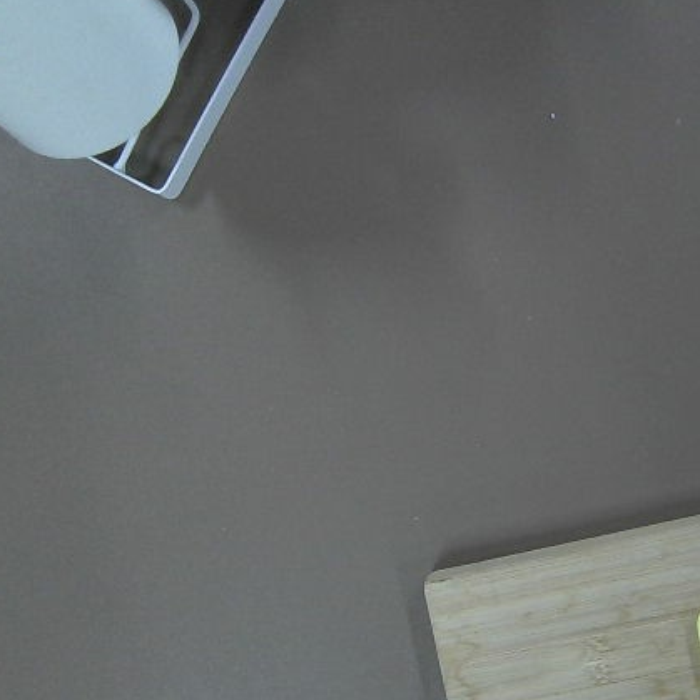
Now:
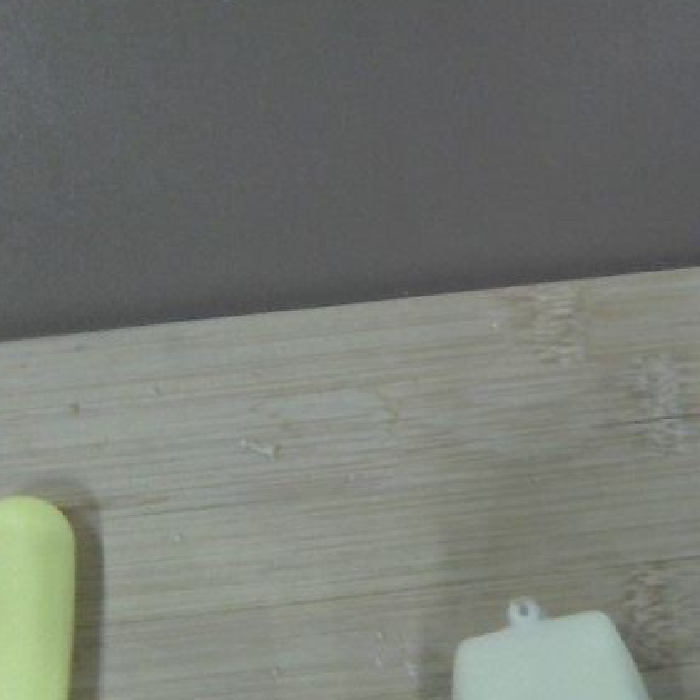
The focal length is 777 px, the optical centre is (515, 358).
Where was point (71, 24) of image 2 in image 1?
[665, 344]
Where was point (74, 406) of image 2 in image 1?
out of view
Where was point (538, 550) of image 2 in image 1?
out of view
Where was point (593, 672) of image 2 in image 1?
out of view
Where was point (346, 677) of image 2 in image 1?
out of view
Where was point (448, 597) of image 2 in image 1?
out of view
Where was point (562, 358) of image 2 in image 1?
out of view
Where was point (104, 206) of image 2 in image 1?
[699, 441]
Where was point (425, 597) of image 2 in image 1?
out of view
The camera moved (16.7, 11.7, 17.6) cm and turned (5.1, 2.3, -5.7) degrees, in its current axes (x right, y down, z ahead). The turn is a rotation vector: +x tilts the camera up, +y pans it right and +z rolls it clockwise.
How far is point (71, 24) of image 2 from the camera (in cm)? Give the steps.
Match in image 1: (665, 344)
Lens distortion: small
Corrected for the turn = (665, 344) rotated by (-5.1, -2.3, 5.7) degrees = (631, 426)
Disparity in x = 631 - 71 = 560 px
Pixels from centre = 631 - 515 = 116 px
Depth = (focal length * move right - pixels from centre * move ahead) / disparity = (777 * 16.7 - 116 * 17.6) / 560 = (12975.9 - 2041.6) / 560 = 10934.3 / 560 = 19.5 cm
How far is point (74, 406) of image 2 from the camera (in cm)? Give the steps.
Match in image 1: out of view, so can't triangulate
Depth by eye: about 16.8 cm
